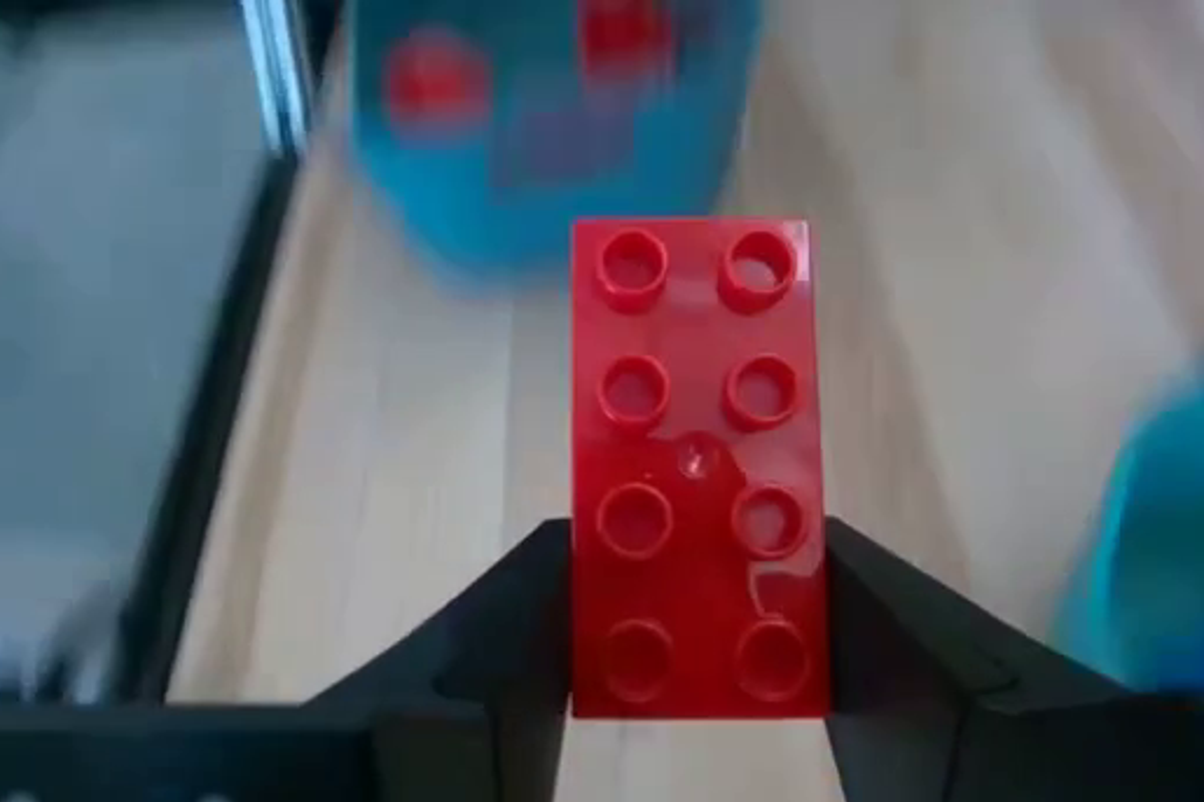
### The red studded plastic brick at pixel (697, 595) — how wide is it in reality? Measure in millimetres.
roughly 30 mm

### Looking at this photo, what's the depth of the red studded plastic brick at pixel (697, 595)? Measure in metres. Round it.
Depth: 0.09 m.

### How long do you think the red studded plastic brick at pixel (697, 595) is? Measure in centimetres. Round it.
I make the red studded plastic brick at pixel (697, 595) about 6 cm.

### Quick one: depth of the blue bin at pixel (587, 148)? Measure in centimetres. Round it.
Depth: 24 cm.

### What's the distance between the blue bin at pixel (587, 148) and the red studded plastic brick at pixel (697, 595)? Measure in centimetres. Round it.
It's about 18 cm.

